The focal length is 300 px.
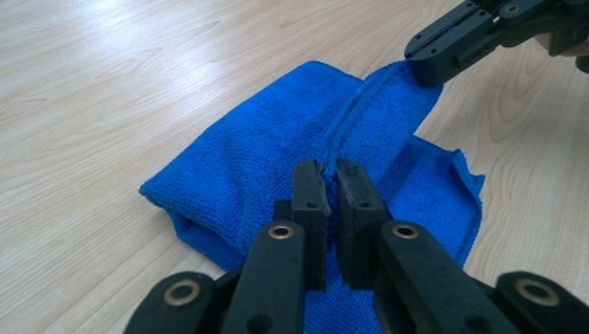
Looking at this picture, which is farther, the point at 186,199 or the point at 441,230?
the point at 441,230

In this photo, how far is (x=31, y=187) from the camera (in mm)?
174

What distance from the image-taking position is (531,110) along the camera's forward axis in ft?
0.822

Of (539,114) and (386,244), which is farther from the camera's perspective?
(539,114)

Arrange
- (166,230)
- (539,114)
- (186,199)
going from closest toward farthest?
(186,199) → (166,230) → (539,114)

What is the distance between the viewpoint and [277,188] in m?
0.145

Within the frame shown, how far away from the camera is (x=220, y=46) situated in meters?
0.280

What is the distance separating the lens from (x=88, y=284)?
0.144m

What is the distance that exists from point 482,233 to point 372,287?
0.436ft

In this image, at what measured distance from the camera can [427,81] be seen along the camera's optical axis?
163 millimetres

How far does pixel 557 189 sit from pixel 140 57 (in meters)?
0.335

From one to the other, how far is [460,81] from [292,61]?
0.153 m

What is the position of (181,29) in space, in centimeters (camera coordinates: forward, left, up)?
(29.5, 11.2, 13.5)

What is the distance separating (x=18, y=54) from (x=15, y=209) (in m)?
0.166

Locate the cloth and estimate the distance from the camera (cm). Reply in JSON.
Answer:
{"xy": [278, 146], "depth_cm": 16.8}

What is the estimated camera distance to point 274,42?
29.2cm

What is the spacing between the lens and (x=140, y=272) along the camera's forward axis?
0.149m

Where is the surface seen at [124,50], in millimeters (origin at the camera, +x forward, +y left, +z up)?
(266, 152, 103)
